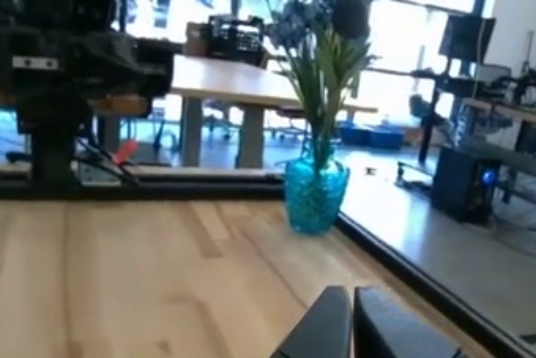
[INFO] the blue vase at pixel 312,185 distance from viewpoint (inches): 26
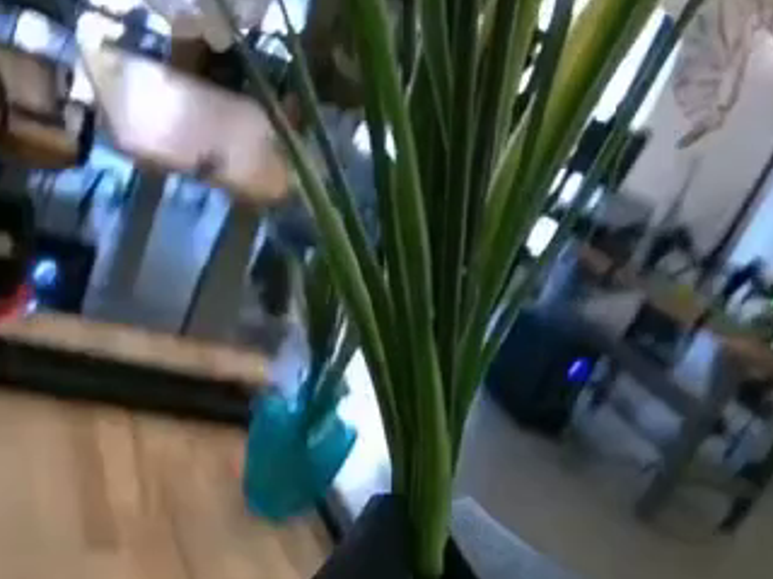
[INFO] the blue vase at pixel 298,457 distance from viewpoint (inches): 25
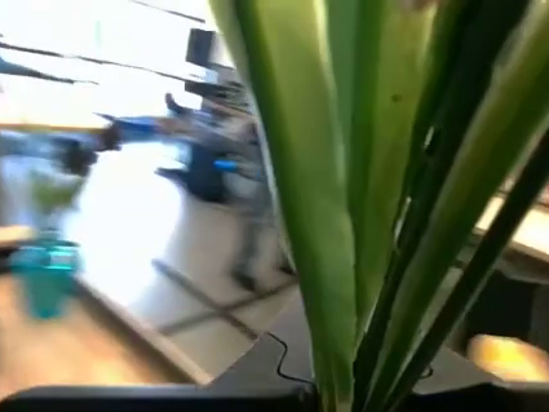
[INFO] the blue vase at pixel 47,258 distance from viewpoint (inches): 23
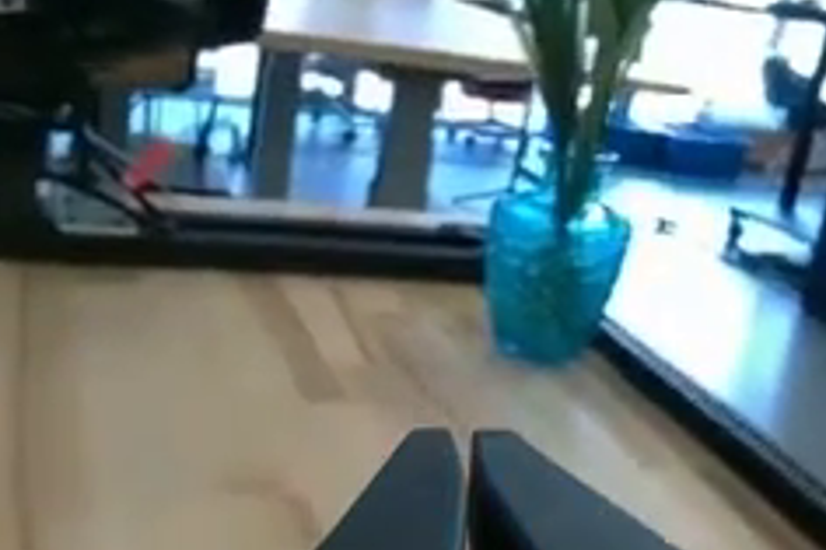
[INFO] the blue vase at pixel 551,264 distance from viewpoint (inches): 26
